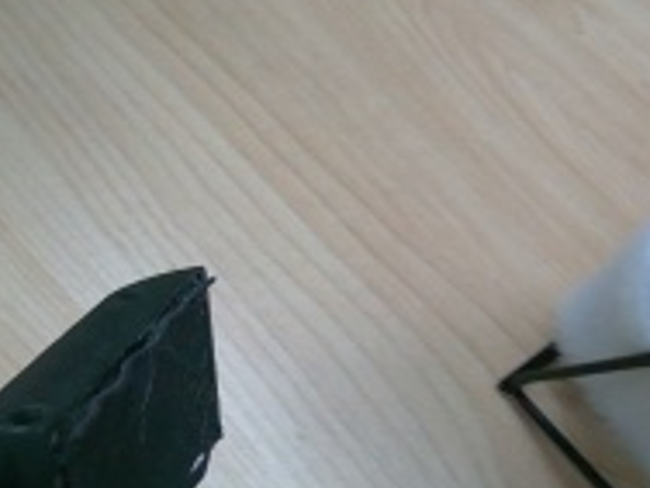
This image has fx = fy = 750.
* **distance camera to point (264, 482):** 206 mm
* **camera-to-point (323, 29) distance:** 326 mm
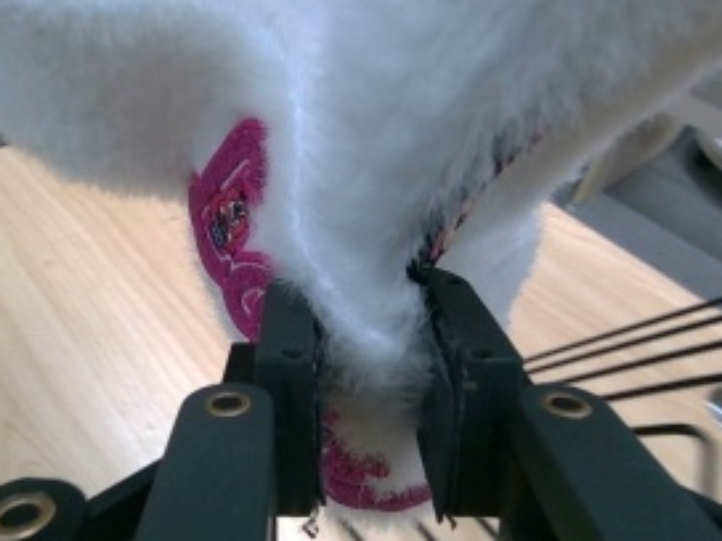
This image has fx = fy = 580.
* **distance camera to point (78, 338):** 363 mm
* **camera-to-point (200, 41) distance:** 103 mm
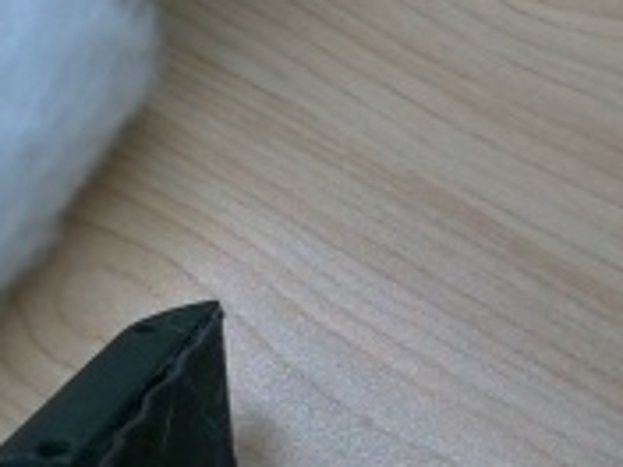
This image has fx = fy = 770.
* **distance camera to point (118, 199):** 135 mm
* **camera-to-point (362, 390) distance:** 109 mm
